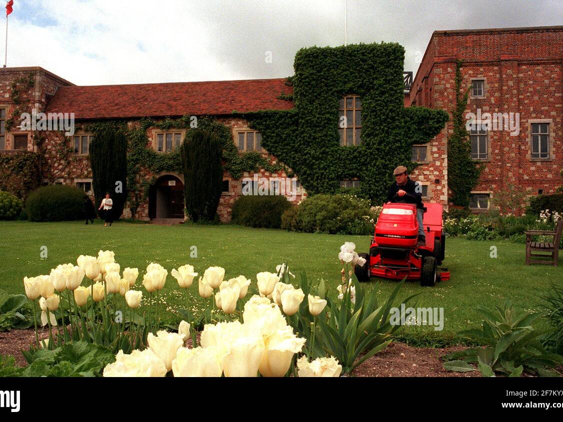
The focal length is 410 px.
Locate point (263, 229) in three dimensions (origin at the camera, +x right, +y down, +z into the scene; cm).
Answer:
(-87, 89, 1962)

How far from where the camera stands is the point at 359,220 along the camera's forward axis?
58.9 ft

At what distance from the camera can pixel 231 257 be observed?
9298 mm

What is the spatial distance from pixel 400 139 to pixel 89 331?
2254cm

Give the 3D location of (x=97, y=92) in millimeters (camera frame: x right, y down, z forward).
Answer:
(-12770, -8225, 27985)

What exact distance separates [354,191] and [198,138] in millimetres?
9387

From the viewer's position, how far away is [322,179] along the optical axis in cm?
2382

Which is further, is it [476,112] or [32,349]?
[476,112]

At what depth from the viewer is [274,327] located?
42.8 inches

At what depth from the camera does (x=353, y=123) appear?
24.2 m

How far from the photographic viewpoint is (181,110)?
83.4 ft

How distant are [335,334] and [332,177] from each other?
21.5m

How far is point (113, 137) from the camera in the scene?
77.1ft

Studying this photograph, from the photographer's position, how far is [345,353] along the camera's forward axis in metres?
2.52

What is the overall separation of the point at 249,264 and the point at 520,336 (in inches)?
239

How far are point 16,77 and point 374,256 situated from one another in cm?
2830

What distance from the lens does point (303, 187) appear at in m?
24.0

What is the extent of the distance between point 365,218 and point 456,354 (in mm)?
15485

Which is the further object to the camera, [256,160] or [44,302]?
[256,160]

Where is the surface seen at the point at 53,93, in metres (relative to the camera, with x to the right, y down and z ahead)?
(-15.76, -8.11, 27.72)
